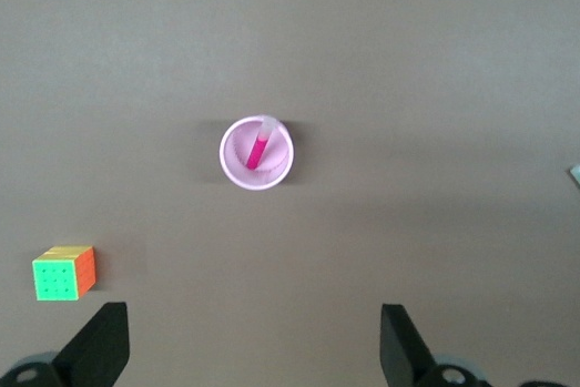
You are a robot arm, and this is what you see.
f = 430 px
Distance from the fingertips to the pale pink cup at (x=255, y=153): 41.7 centimetres.
